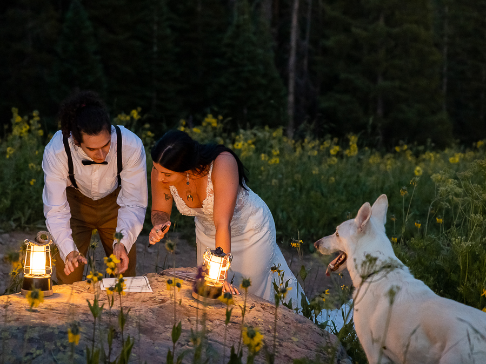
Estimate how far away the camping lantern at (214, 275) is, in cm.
358.0
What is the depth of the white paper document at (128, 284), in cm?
396.7
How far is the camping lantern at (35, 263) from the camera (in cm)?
358.6
